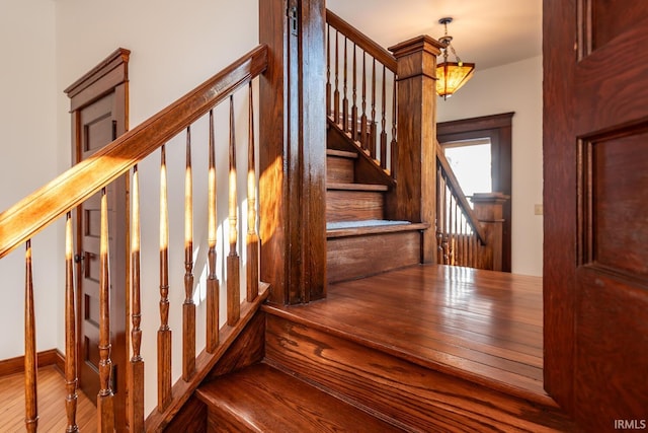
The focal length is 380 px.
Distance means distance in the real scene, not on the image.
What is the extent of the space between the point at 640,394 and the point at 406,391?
1.66ft

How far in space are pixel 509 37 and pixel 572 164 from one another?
3.69 m

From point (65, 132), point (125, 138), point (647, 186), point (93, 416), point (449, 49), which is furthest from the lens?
point (449, 49)

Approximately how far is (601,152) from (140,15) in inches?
104

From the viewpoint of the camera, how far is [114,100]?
2518mm

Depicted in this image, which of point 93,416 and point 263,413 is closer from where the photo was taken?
point 263,413

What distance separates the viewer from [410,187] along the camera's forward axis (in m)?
2.20

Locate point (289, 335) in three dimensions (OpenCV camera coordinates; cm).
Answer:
(-12, 40, 128)

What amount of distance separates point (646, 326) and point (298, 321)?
35.6 inches

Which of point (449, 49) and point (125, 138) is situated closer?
point (125, 138)

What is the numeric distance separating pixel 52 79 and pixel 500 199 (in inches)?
152

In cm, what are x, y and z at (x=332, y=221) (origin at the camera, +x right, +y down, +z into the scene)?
(5, 3, 210)

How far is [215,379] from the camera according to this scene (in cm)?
124

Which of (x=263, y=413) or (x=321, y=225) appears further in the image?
(x=321, y=225)

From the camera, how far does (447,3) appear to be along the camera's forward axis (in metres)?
3.07

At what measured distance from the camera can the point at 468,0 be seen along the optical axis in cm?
302

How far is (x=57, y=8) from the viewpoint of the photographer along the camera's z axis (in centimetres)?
322

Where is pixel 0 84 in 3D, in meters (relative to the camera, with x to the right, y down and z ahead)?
(-2.54, -1.03, 2.97)

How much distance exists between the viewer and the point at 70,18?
307 cm

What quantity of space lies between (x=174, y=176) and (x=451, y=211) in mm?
1866

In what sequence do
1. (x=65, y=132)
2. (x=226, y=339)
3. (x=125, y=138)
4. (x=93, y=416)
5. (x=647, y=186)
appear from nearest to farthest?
(x=647, y=186)
(x=125, y=138)
(x=226, y=339)
(x=93, y=416)
(x=65, y=132)

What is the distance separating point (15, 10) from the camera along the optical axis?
10.0 feet

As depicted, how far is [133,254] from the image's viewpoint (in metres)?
1.09
